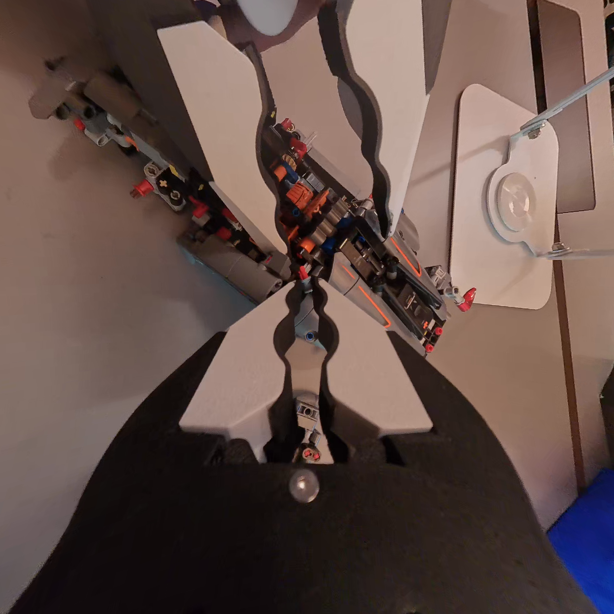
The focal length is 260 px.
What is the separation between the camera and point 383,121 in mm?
99

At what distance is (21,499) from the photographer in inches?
5.66

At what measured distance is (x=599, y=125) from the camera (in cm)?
36.0

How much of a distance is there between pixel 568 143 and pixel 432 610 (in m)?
0.506

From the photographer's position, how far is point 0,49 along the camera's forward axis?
13.9 cm

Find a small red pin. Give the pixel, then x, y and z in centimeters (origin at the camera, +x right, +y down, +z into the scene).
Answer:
(302, 273), at (-0.3, -1.9, 14.8)

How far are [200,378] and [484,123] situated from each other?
0.363m

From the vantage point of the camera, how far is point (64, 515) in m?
0.151

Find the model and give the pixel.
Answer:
(375, 286)

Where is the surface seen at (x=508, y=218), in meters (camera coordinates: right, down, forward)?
(0.215, -0.094, 0.275)

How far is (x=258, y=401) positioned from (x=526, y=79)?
1.505ft

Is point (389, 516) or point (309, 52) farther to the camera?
point (309, 52)

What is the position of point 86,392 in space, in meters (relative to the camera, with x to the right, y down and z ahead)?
(-0.132, 0.051, 0.154)

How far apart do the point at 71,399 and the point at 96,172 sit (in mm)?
136

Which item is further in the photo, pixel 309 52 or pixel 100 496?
pixel 309 52

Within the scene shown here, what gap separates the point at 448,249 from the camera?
0.261 m

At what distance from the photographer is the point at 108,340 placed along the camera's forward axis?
6.24 inches

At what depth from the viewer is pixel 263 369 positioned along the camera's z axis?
7.9 cm

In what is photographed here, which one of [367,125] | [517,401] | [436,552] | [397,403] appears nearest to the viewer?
[436,552]
